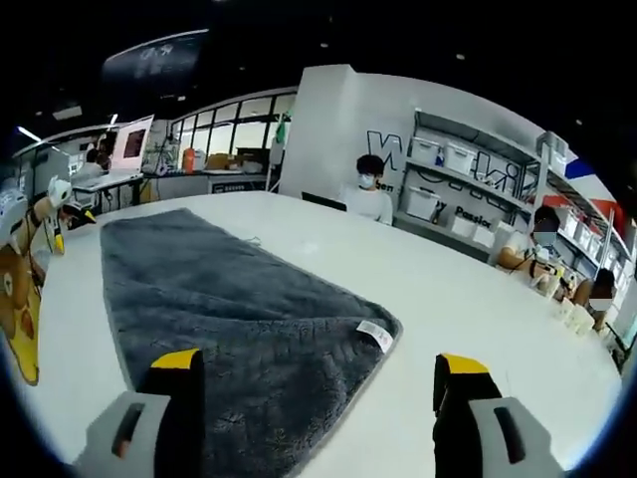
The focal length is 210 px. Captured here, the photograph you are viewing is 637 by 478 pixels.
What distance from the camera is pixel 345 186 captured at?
1686 millimetres

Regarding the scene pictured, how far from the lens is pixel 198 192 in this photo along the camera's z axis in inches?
77.17

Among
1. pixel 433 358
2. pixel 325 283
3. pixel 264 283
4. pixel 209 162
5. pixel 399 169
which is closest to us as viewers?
pixel 433 358

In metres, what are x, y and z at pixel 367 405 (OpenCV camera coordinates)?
(0.047, 0.147, 0.164)

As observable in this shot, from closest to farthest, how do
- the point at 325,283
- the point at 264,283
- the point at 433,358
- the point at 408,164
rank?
the point at 433,358 → the point at 264,283 → the point at 325,283 → the point at 408,164

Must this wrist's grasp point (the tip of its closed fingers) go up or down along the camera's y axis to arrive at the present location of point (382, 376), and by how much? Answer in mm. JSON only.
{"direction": "down", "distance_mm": 80}

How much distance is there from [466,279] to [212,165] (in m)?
3.195

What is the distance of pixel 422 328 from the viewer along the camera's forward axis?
0.943ft

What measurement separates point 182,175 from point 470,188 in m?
3.158

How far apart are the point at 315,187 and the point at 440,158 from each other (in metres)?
1.590

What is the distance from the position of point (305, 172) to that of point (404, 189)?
133.1 centimetres

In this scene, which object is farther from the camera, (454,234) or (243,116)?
(243,116)

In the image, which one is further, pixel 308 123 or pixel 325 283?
pixel 308 123

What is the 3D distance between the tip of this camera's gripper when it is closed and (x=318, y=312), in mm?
148

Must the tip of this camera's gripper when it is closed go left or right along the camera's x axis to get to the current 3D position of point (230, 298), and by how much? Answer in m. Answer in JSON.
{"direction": "left", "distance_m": 0.131}

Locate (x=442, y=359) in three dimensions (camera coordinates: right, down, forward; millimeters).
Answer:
(66, 56, 88)

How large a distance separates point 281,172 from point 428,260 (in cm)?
260.8

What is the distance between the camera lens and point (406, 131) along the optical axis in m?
2.048

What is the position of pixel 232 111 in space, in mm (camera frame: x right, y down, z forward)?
(-2000, -3304, 3649)

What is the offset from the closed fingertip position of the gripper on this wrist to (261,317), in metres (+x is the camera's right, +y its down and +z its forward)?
(-0.082, 0.019, 0.110)

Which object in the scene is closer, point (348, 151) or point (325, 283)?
point (325, 283)

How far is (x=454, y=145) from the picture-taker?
1368 mm

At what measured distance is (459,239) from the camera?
1.600m

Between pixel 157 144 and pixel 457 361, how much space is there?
509.4cm

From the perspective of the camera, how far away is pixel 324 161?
98.76 inches

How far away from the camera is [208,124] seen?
4.036 meters

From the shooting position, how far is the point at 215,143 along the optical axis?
13.360ft
